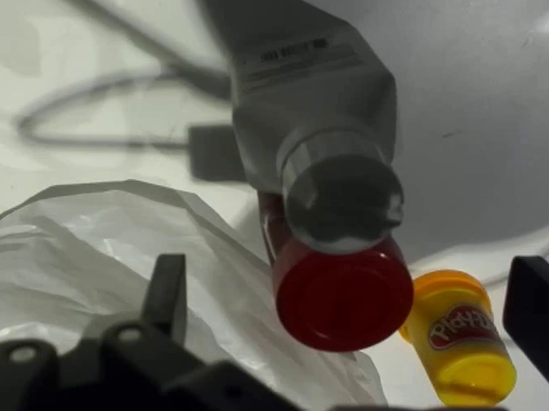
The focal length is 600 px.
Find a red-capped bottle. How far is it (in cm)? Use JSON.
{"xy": [343, 294], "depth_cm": 18.8}
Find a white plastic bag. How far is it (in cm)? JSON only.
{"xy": [53, 270], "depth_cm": 26.8}
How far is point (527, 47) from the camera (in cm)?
25.7
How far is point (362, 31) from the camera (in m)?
0.252
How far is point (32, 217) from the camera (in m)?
0.296
